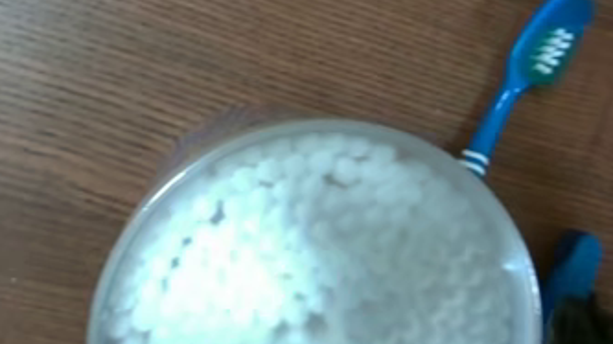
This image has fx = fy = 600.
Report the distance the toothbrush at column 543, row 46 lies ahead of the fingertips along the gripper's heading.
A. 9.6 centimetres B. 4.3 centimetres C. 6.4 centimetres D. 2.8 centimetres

A

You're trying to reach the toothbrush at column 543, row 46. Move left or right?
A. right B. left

A

